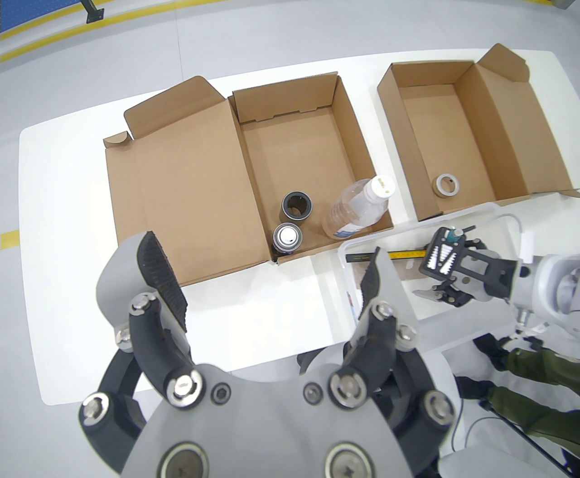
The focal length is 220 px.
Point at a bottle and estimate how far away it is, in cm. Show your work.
Position in the image: (353, 212)
Opposite edges: (348, 186), (370, 226)
Apparent size = √((370 − 348)² + (226 − 186)²) = 46 px
Actual size ≈ 6.6 cm
Depth = focal length × actual size ÷ apparent size = 220 × 6.6 ÷ 46 = 31.6 cm
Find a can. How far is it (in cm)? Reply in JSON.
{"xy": [286, 236], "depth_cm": 32.0}
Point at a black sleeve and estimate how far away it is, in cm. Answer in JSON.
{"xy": [296, 206], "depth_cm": 38.6}
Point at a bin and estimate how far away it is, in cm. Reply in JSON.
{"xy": [512, 222], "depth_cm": 44.4}
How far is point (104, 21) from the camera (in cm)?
141.0
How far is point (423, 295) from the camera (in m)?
0.390
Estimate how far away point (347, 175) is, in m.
0.443
